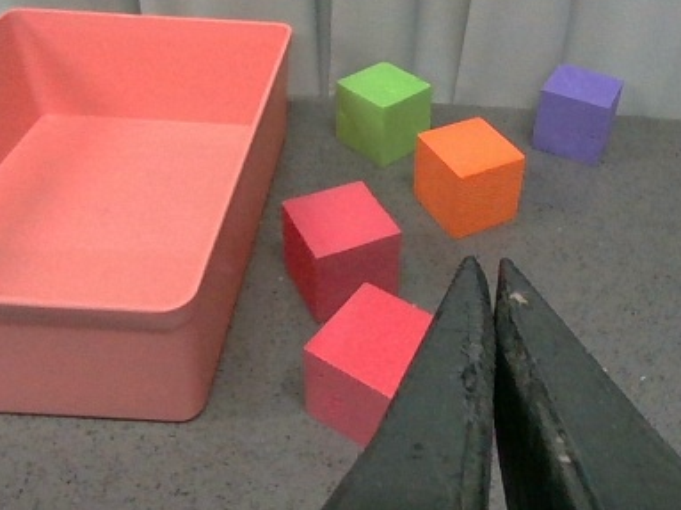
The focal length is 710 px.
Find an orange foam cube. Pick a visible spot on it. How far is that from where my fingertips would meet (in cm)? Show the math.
Where the fingertips would meet: at (483, 283), depth ≈ 10.2 cm
Orange foam cube: at (470, 169), depth ≈ 51.7 cm
Ahead = object depth - fingertip depth = 51.7 - 10.2 = 41.5 cm
Right of the fingertips ≈ 3.2 cm
Down from the fingertips ≈ -0.7 cm
Distance = √(ahead² + right² + down²) = √(41.5² + 3.2² + (-0.7)²) = 41.6 cm
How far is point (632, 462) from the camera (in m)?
0.064
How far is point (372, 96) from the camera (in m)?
0.596
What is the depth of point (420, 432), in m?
0.066
